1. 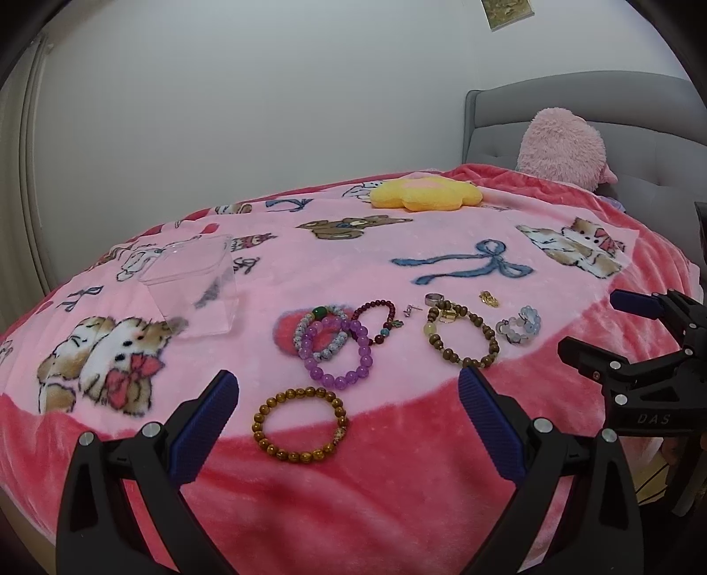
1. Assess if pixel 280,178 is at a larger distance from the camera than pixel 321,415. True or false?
True
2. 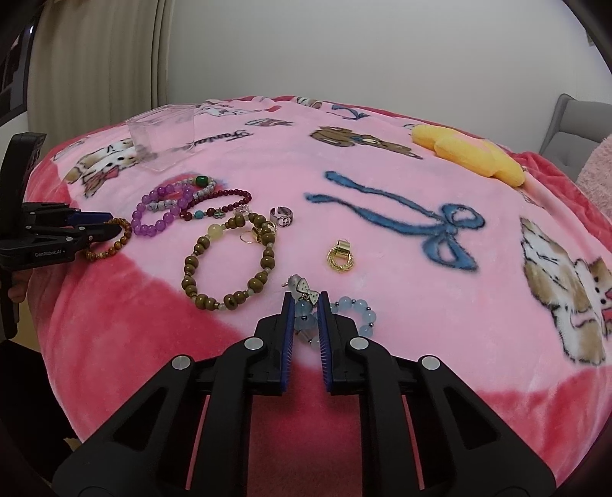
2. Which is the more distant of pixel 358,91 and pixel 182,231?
I'd go with pixel 358,91.
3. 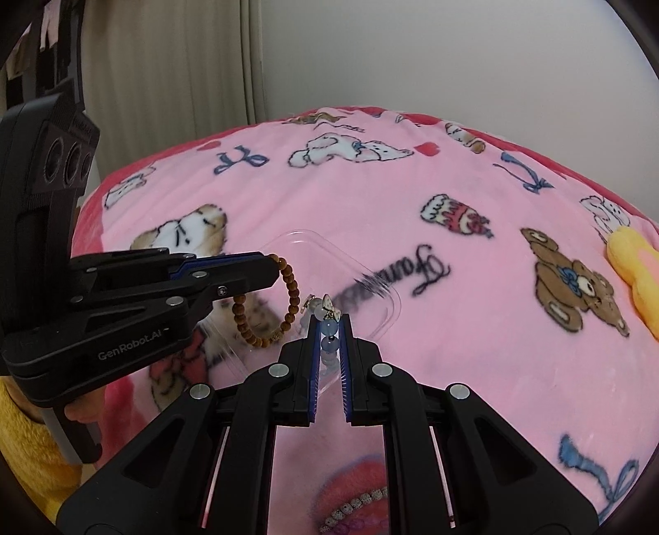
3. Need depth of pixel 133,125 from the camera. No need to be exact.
It's roughly 1118 millimetres from the lens.
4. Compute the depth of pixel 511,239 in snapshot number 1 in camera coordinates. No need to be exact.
Looks like 395 millimetres.
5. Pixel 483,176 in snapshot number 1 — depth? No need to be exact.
Pixel 483,176 in snapshot number 1 sits about 861 millimetres away.
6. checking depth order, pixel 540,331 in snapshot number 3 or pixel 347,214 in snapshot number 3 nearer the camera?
It looks like pixel 540,331 in snapshot number 3 is nearer.
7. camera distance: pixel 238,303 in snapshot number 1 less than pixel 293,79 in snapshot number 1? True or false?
True
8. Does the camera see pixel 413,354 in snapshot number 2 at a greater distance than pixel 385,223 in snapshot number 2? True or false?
False
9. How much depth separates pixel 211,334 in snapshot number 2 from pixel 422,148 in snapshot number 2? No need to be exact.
Pixel 422,148 in snapshot number 2 sits 362 millimetres further back.
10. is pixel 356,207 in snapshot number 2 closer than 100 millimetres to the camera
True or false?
False
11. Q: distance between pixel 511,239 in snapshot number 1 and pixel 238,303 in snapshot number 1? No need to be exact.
Around 428 millimetres.
